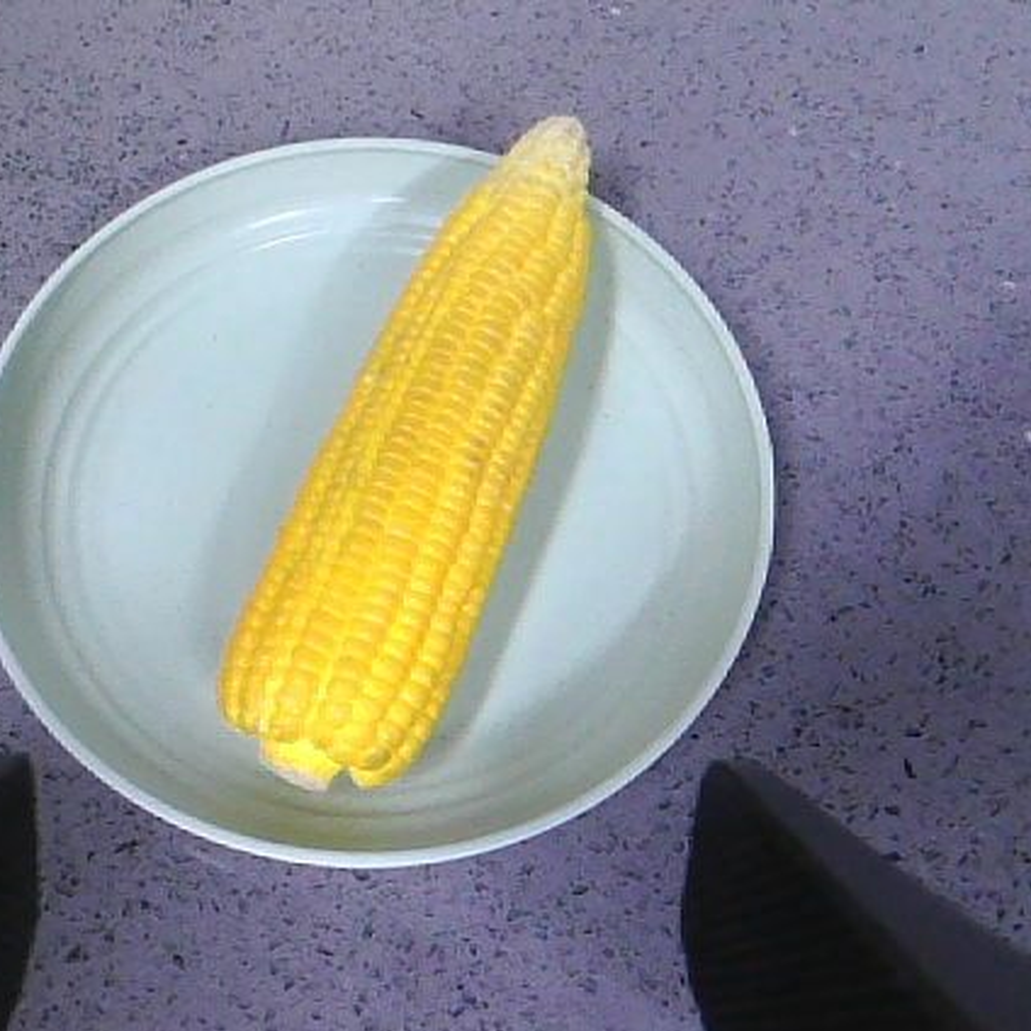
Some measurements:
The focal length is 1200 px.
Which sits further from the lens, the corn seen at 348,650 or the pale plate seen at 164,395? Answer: pale plate
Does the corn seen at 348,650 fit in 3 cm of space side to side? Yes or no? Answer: no
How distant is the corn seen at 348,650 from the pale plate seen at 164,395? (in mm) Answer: 107
